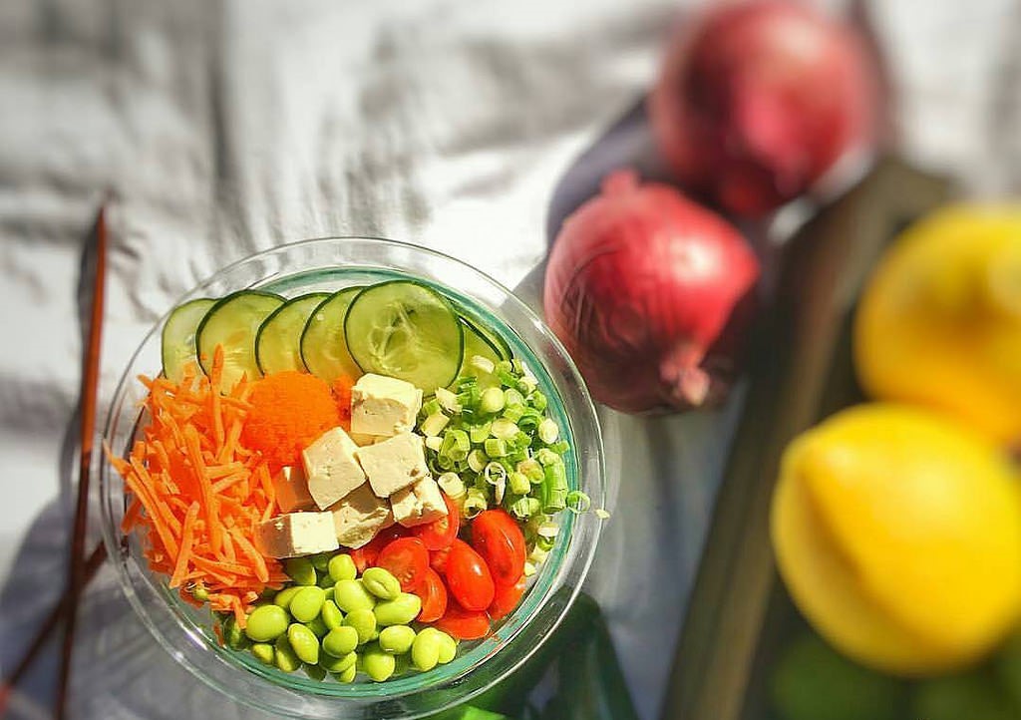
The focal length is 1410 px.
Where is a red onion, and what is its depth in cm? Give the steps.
Pixel: (649, 295)
Endpoints: (614, 173), (684, 408)
Apparent size = √((684 - 614)² + (408 - 173)²) = 245 px
Real size ≈ 9.0 cm
Depth = focal length × real size / apparent size = 1410 × 9.0 / 245 = 51.8 cm
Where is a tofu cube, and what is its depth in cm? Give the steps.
Pixel: (296, 536)
Endpoints: (255, 540), (335, 532)
Apparent size = √((335 - 255)² + (540 - 532)²) = 80 px
Real size ≈ 2.8 cm
Depth = focal length × real size / apparent size = 1410 × 2.8 / 80 = 49.3 cm
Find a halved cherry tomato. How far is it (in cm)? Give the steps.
Pixel: (500, 544)
Endpoints: (487, 510), (513, 583)
Apparent size = √((513 - 487)² + (583 - 510)²) = 77 px
Real size ≈ 2.8 cm
Depth = focal length × real size / apparent size = 1410 × 2.8 / 77 = 51.3 cm
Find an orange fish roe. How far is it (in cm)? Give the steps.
Pixel: (288, 416)
Endpoints: (257, 450), (322, 380)
Apparent size = √((322 - 257)² + (450 - 380)²) = 96 px
Real size ≈ 3.4 cm
Depth = focal length × real size / apparent size = 1410 × 3.4 / 96 = 49.9 cm
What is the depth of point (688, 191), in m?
0.520
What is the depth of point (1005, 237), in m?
0.441
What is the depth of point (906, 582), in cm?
45.6
